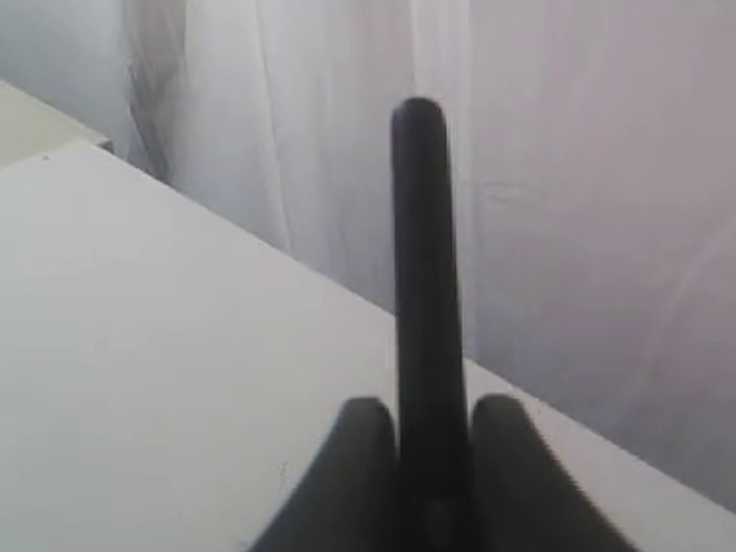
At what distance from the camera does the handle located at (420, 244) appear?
around 12.4 cm
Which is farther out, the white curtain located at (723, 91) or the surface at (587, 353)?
the surface at (587, 353)
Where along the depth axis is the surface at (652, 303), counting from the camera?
around 63.8 cm
